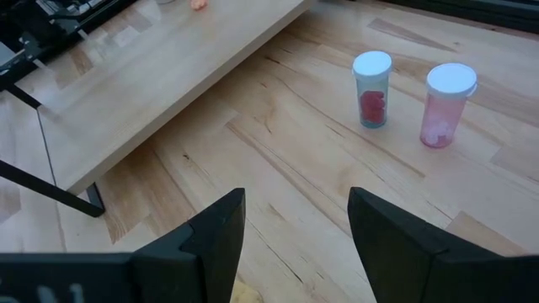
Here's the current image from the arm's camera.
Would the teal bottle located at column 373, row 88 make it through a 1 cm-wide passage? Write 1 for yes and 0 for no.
0

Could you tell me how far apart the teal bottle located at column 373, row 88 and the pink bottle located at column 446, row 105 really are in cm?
4.9

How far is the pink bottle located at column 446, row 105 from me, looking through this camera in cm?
17.5

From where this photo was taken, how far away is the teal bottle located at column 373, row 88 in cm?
20.2

